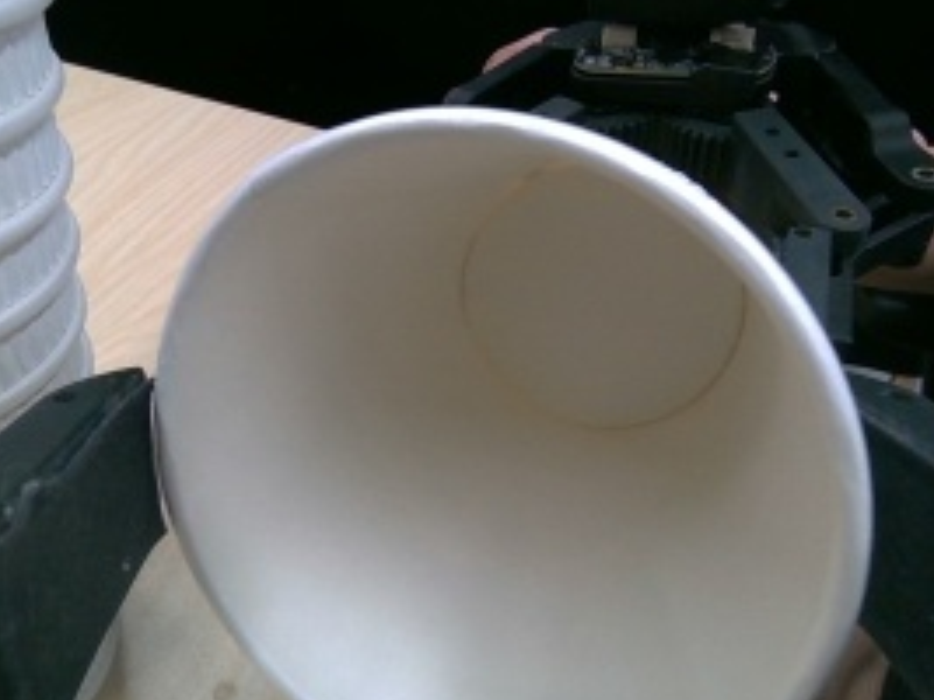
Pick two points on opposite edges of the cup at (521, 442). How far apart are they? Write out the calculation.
Actual size ≈ 7.3 cm
Endpoints: (162, 442), (862, 442)
Size in pixels = 862 - 162 = 700 px
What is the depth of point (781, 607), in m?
0.077
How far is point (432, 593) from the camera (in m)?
0.103
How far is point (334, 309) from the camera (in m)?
0.100
